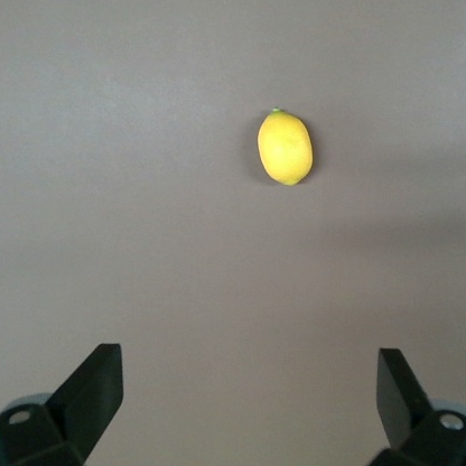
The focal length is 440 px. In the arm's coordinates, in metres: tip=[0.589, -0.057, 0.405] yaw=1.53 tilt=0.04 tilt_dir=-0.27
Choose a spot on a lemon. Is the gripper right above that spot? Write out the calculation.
Lemon: at (282, 139)
Where the gripper would land: (273, 212)
Error right in the picture ≈ 0.014 m
Error up in the picture ≈ 0.093 m
Picture right, in the arm's axes = (cos(yaw), sin(yaw)) = (cos(1.53), sin(1.53)) = (0.041, 0.999)
Picture up, in the arm's axes = (-sin(yaw), cos(yaw)) = (-0.999, 0.041)
Move = error right × picture right + error up × picture up = 0.014 × (0.041, 0.999) + 0.093 × (-0.999, 0.041) = (-0.092, 0.018) m
New position = tip + move = (0.589, -0.057) + (-0.092, 0.018) = (0.497, -0.039) m
Length of the move = √((-0.092)² + 0.018²) = 0.094 m
Lined up (within 0.02 m)? 0.094 ≥ 0.02, so no
